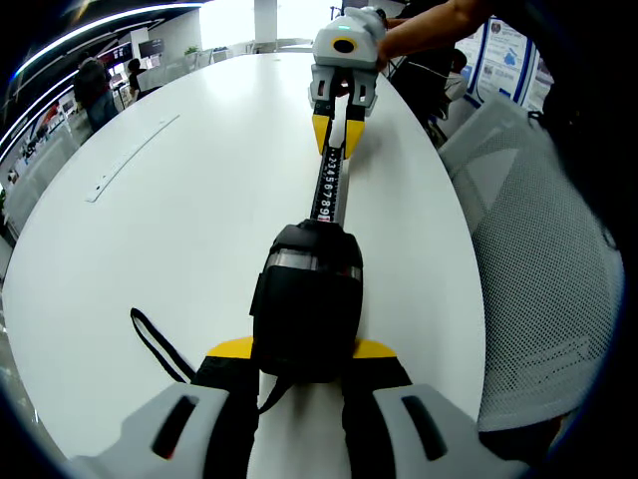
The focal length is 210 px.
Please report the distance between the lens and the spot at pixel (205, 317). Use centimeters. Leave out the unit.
14.6

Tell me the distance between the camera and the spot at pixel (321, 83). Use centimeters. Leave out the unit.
20.6

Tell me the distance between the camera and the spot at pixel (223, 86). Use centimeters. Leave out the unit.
49.9

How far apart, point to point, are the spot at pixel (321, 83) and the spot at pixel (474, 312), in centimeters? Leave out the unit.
31.3

